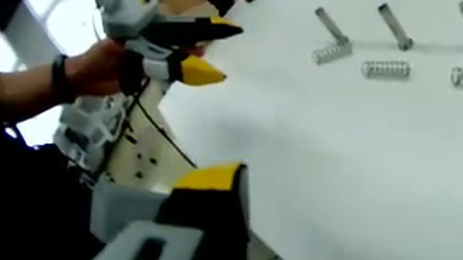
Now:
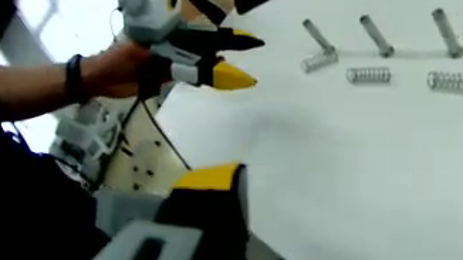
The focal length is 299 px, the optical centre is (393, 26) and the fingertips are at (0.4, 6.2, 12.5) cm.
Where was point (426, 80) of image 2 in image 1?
[450, 76]
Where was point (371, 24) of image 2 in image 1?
[389, 14]
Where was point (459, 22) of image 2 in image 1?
out of view
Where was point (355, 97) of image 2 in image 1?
[370, 92]
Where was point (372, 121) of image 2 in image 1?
[389, 119]
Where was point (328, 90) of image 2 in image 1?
[341, 83]
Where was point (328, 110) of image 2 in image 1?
[340, 105]
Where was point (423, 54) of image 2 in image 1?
[446, 48]
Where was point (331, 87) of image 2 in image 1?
[344, 80]
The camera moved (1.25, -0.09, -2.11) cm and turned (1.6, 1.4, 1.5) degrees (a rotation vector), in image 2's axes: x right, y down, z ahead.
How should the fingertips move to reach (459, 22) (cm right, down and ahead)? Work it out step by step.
Match in image 1: out of view, so can't triangulate
Depth by eye ≈ 33.0 cm
Right of the camera = (x − centre x) × depth / focal length = (459 − 393) × 33.0 / 299 = 7.3 cm
Down from the camera = (y − centre y) × depth / focal length = (22 − 26) × 33.0 / 299 = -0.4 cm
Offset = (right, down, depth) − fingertips = (7.3, -0.4, 33.0) − (0.4, 6.2, 12.5) = (6.9, -6.6, 20.5) cm
Between the fingers? no
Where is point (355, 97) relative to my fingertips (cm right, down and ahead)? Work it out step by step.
Match in image 1: (370, 92)
Lens distortion: small
With the camera's turn undone = (370, 92) rotated by (-1.6, -1.4, -1.5) degrees = (364, 102)
Disparity in x = 364 − 355 = 9 px, too small to triangulate
Depth by eye ≈ 31.9 cm
Right of the camera ≈ -4.2 cm
Down from the camera ≈ 7.7 cm
Offset = (right, down, depth) − fingertips = (-4.2, 7.7, 31.9) − (0.4, 6.2, 12.5) = (-4.6, 1.5, 19.4) cm
Between the fingers? no
